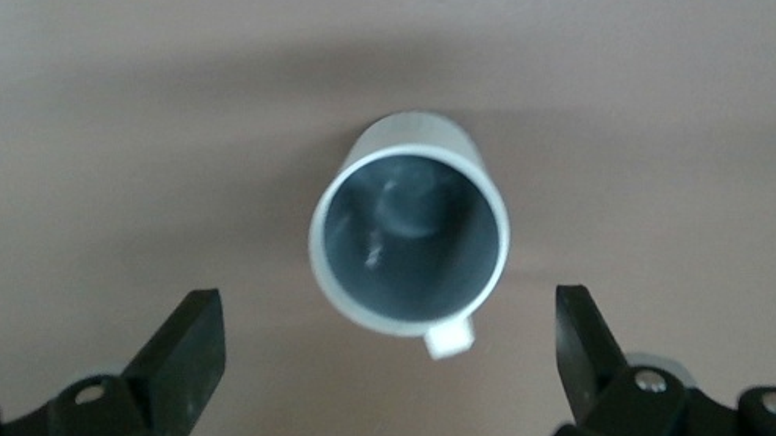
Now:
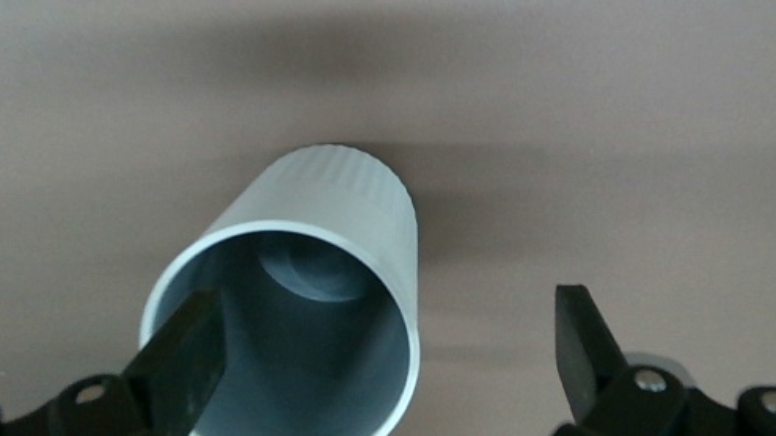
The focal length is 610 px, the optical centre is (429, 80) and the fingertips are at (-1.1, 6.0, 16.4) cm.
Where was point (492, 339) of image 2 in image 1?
[537, 263]
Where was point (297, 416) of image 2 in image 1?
[407, 304]
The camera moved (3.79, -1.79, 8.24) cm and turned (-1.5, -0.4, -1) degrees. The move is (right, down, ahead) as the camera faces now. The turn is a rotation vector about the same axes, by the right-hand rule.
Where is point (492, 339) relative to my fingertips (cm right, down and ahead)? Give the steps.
Match in image 1: (537, 263)
Lens distortion: small
With the camera's turn undone = (537, 263) rotated by (1.5, 0.4, 1) degrees = (538, 248)
Disparity in y = 248 − 339 = -91 px
Pixels from centre = 248 − 80 = 168 px
Depth = (focal length × move down − pixels from centre × move ahead) ÷ disparity = (610 × (-1.79) − 168 × 8.24) ÷ (-91) = (-1091.9 − 1384.32) ÷ (-91) = -2476.22 ÷ (-91) = 27.2 cm
Right of the camera = (x − centre x) × depth ÷ focal length = (492 − 429) × 27.2 ÷ 610 = 2.8 cm
Down from the camera = (y − centre y) × depth ÷ focal length = (339 − 80) × 27.2 ÷ 610 = 11.5 cm
Offset = (right, down, depth) − fingertips = (2.8, 11.5, 27.2) − (-1.1, 6.0, 16.4) = (3.9, 5.5, 10.8) cm
Is that point where the fingertips would close? no
